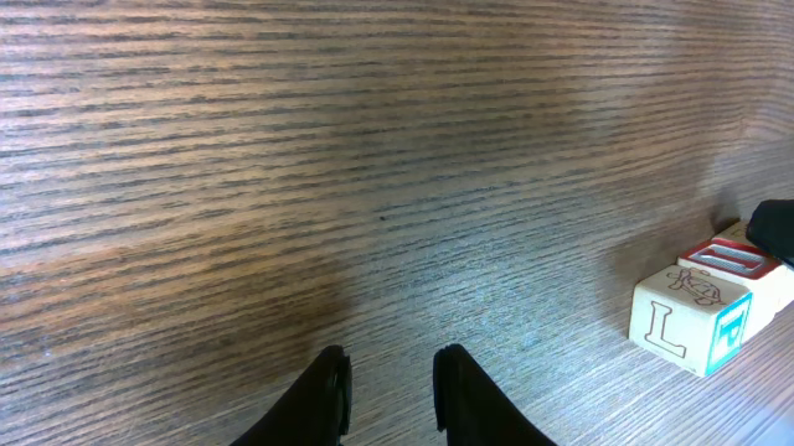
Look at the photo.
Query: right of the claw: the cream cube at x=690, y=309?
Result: yes
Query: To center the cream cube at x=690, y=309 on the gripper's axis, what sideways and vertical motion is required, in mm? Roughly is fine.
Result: 113mm right, 24mm down
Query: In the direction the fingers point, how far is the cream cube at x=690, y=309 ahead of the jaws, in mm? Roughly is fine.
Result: roughly 52mm
